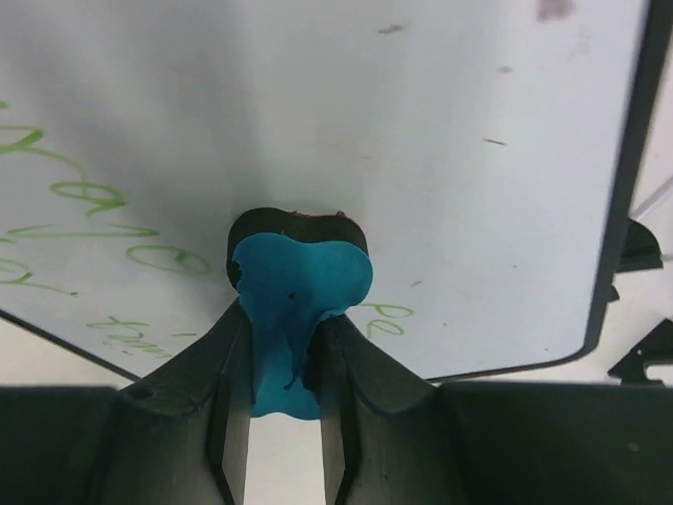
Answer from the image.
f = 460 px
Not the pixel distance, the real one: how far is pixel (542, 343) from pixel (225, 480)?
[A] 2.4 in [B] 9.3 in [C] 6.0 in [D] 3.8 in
C

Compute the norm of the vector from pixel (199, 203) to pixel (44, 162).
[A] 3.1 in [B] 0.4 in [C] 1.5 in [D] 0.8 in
C

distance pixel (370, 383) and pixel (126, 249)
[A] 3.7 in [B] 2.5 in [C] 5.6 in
A

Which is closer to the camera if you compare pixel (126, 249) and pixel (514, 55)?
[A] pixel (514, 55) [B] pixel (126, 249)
A

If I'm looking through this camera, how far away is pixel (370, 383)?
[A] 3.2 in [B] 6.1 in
A

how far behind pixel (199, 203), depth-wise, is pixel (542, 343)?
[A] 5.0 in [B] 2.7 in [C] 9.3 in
B

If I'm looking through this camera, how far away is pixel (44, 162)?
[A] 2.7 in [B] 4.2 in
B

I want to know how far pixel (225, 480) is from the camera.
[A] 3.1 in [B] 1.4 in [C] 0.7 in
A

